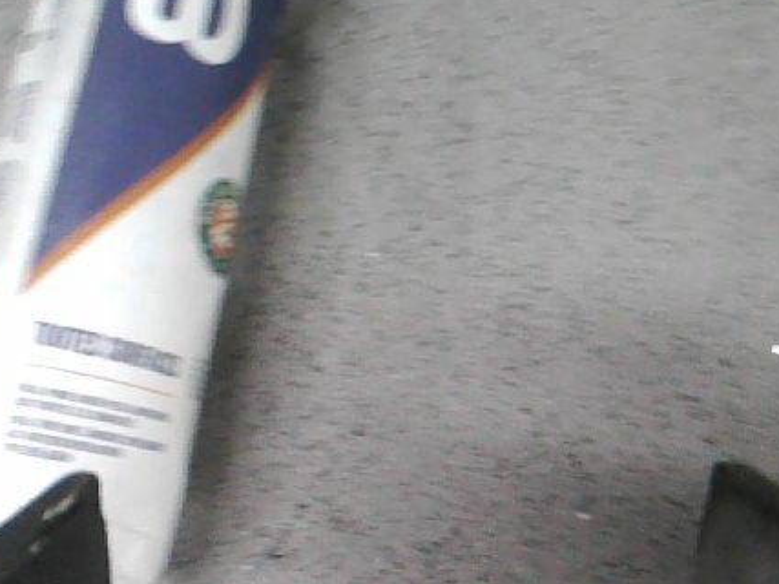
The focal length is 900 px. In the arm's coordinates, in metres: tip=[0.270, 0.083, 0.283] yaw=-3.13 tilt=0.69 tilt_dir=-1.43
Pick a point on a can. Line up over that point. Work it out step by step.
Can: at (68, 369)
Going straight down, the gripper lands at: (486, 567)
Offset right in the picture ≈ -0.102 m
Offset up in the picture ≈ 0.049 m
Picture right, in the arm's axes = (cos(yaw), sin(yaw)) = (cos(-3.13), sin(-3.13)) = (-1.000, -0.012)
Picture up, in the arm's axes = (-sin(yaw), cos(yaw)) = (0.012, -1.000)
Move = offset right × picture right + offset up × picture up = -0.102 × (-1.000, -0.012) + 0.049 × (0.012, -1.000) = (0.103, -0.048) m
Goal = tip + move = (0.270, 0.083) + (0.103, -0.048) = (0.373, 0.035) m
Length of the move = √(0.103² + (-0.048)²) = 0.114 m
Already lined up (within 0.02 m)? 0.114 ≥ 0.02, so no
